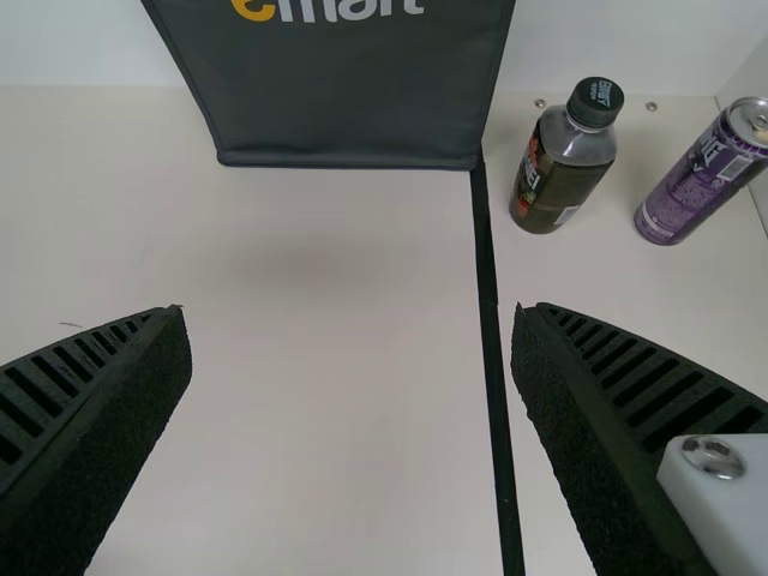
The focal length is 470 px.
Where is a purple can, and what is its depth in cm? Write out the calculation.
Location: (702, 174)
Edge pixels: (688, 150), (734, 196)
Size in the image = sqrt((734 - 688)^2 + (196 - 150)^2) = 65 px
True size: about 5.7 cm
Depth = focal length * true size / size in the image = 470 * 5.7 / 65 = 41.2 cm
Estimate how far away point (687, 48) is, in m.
0.553
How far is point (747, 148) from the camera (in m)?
0.375
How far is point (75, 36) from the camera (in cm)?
53.2
